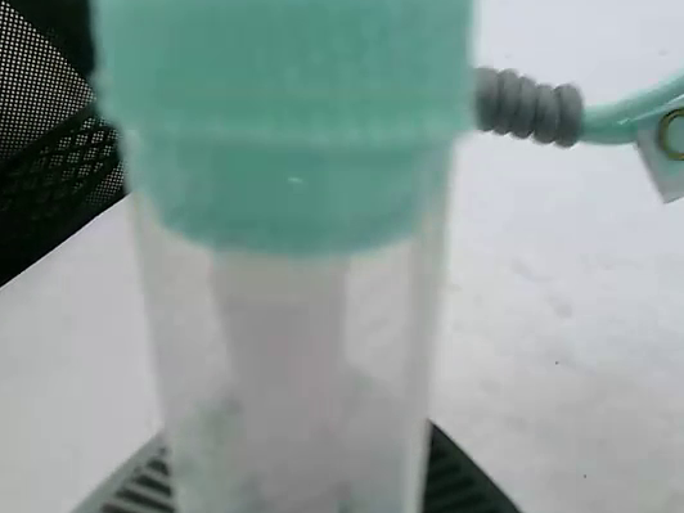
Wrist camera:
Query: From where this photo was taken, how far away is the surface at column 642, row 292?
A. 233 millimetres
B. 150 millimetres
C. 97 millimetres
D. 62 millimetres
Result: A.
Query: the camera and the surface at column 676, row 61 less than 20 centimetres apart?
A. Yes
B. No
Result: B.
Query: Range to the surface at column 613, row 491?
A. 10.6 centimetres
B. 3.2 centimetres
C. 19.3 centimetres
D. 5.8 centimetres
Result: C.
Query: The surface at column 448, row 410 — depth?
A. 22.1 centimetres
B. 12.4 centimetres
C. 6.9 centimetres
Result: A.
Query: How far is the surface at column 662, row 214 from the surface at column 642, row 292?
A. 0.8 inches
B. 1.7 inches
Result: B.
